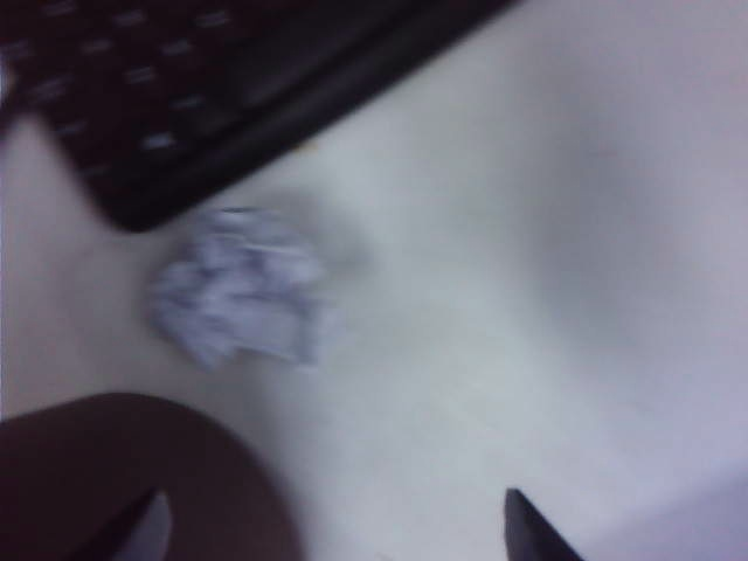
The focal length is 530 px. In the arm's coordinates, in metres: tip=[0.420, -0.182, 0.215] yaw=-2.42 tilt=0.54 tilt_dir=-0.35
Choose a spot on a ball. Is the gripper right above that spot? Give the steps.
Ball: pixel (240, 288)
Where the gripper would land: (441, 371)
Gap right in the image ≈ -0.076 m
Gap up in the image ≈ 0.031 m
Image right, in the arm's axes = (cos(yaw), sin(yaw)) = (cos(-2.42), sin(-2.42)) = (-0.751, -0.661)
Image up, in the arm's axes = (-sin(yaw), cos(yaw)) = (0.661, -0.751)
Move = gap right × image right + gap up × image up = -0.076 × (-0.751, -0.661) + 0.031 × (0.661, -0.751) = (0.078, 0.027) m
New position = tip + move = (0.420, -0.182) + (0.078, 0.027) = (0.498, -0.155) m
Length of the move = √(0.078² + 0.027²) = 0.083 m
Lined up (within 0.02 m)? 0.083 ≥ 0.02, so no
